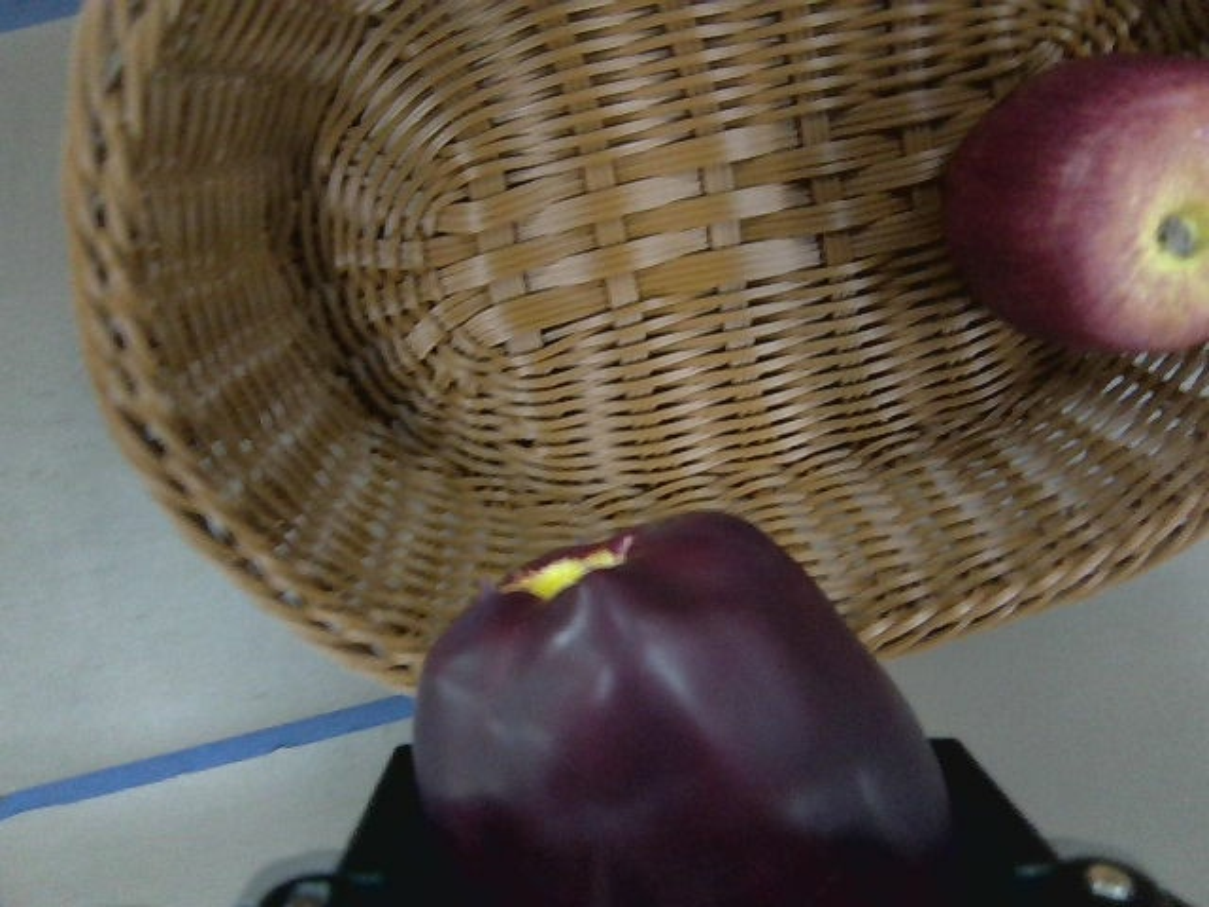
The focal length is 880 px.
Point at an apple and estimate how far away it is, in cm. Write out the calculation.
Pixel: (1077, 184)
Edges: (1075, 59), (1075, 348)
Apparent size = 348 − 59 = 289 px
True size ≈ 7.4 cm
Distance = focal length × true size ÷ apparent size = 880 × 7.4 ÷ 289 = 22.5 cm
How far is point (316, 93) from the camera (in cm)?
24.2
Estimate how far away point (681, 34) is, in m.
0.249
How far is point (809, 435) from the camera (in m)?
0.289
